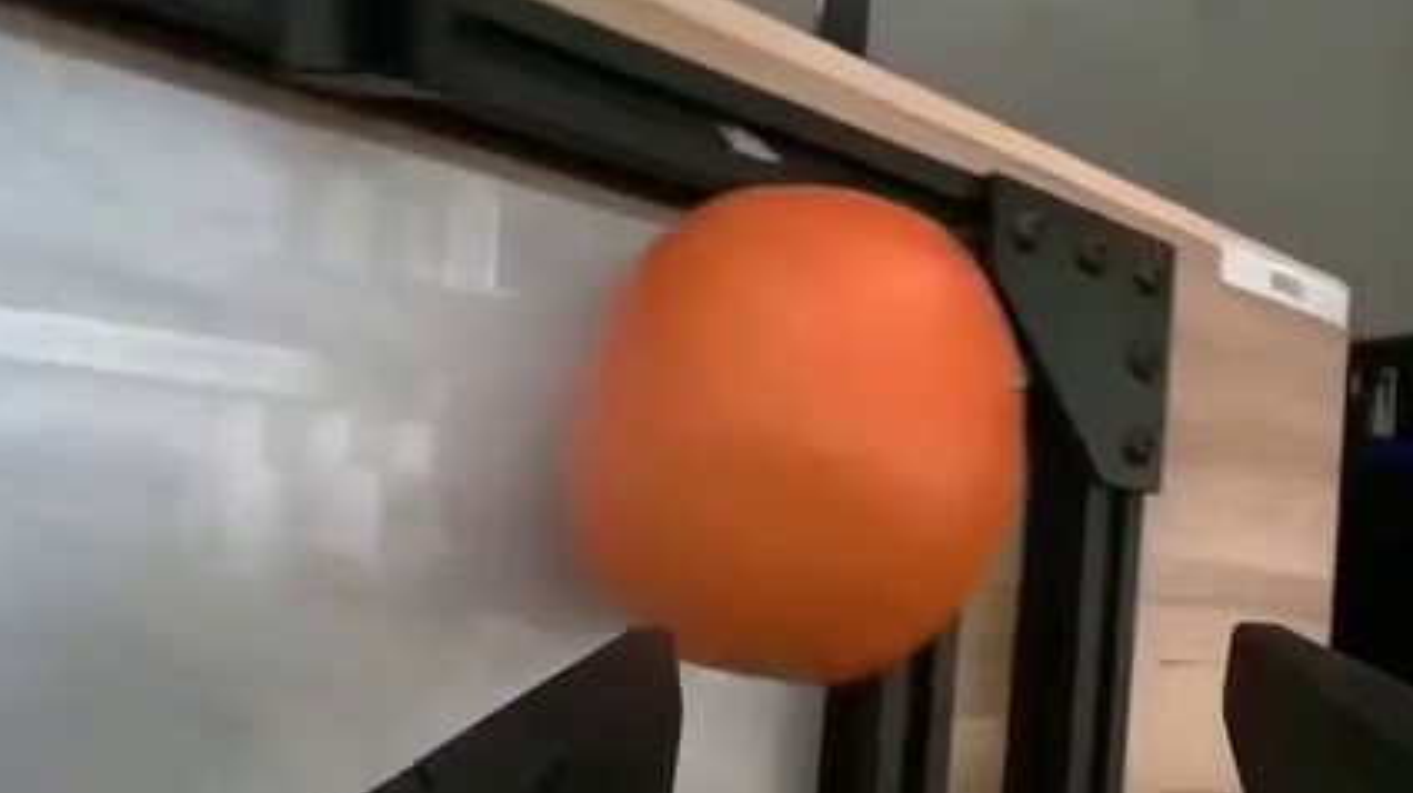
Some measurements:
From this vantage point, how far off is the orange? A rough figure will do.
6 inches

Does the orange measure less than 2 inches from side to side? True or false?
False

